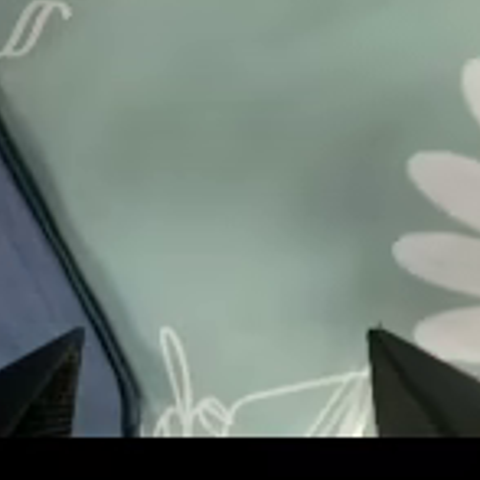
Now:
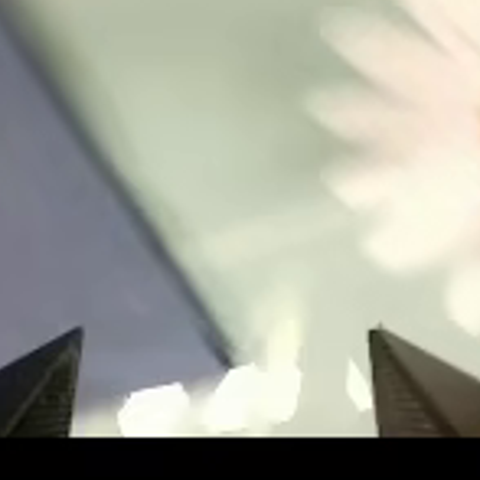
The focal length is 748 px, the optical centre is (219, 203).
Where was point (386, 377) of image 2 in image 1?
on the gripper
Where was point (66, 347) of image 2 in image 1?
on the gripper
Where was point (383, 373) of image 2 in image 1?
on the gripper
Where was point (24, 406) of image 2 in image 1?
on the gripper
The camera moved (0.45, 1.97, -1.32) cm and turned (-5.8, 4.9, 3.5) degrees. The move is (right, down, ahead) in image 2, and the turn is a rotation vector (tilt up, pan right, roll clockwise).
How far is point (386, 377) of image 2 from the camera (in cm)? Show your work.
In image 1: it moves with the camera, so can't triangulate
Depth ≈ 17.9 cm
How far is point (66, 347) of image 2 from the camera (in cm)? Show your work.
In image 1: it moves with the camera, so can't triangulate
Depth ≈ 17.7 cm
